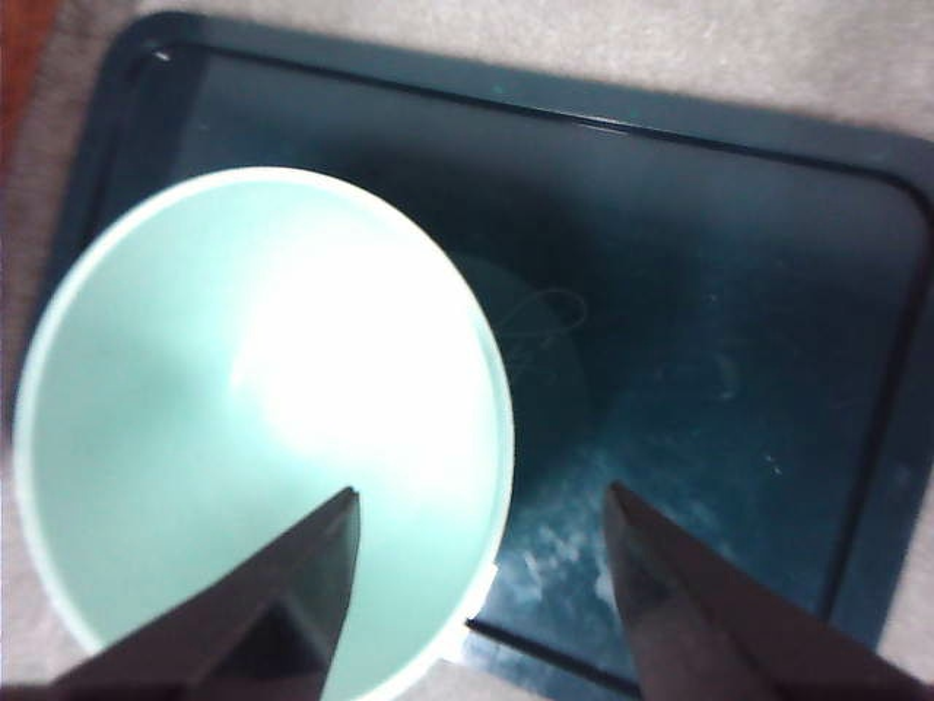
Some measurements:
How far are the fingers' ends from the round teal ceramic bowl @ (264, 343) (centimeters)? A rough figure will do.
10 cm

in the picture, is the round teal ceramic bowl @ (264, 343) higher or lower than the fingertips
higher

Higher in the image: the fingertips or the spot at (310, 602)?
the fingertips

